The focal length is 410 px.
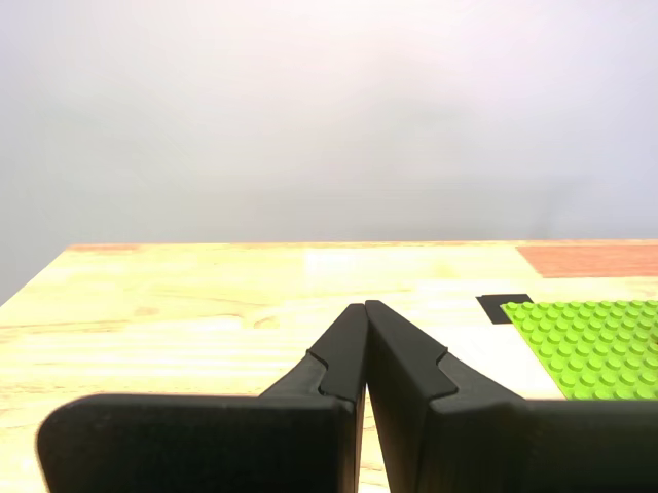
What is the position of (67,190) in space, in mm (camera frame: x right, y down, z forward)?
(-640, -136, 992)

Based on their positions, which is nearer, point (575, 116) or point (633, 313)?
point (633, 313)

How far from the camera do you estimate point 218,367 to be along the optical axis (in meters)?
0.326

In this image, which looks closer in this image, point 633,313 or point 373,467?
point 373,467

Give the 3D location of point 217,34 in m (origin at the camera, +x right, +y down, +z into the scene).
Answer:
(-0.231, -0.450, 0.854)

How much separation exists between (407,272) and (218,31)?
706mm

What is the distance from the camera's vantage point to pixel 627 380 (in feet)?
1.009

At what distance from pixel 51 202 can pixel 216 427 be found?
3.899 feet

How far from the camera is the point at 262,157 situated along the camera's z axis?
979mm

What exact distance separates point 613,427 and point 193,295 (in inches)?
16.54

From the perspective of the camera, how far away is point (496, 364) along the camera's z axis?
0.327 meters

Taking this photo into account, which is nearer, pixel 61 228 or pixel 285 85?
pixel 285 85

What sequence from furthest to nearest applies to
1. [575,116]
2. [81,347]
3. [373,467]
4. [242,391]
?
[575,116]
[81,347]
[242,391]
[373,467]

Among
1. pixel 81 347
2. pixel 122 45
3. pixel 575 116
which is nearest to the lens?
pixel 81 347

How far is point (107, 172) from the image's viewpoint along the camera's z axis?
3.199 ft

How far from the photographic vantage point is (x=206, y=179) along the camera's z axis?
99.5cm

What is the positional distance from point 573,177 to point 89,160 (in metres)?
1.208

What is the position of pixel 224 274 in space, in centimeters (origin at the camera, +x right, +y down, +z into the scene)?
(-11.4, 3.3, 45.5)

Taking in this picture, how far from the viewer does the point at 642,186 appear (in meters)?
1.052

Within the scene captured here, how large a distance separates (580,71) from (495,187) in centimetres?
31.5

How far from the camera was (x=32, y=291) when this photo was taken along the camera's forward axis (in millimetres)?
430

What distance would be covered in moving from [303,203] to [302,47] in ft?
1.192

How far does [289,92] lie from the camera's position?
0.915 m
